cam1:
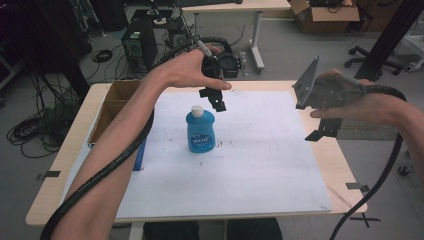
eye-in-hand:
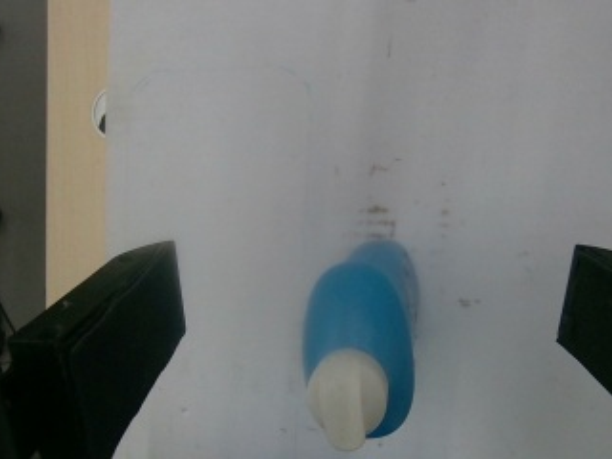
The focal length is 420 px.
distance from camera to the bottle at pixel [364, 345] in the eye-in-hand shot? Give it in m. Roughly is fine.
around 0.18 m
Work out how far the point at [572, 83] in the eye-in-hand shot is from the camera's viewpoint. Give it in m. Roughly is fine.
around 0.30 m
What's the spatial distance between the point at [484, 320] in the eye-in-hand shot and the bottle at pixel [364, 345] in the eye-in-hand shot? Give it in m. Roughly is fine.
around 0.19 m
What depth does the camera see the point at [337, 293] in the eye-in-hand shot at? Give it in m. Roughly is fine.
around 0.20 m
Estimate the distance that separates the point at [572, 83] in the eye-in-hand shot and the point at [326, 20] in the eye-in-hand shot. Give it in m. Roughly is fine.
around 0.20 m
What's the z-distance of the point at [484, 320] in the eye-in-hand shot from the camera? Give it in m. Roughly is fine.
around 0.32 m
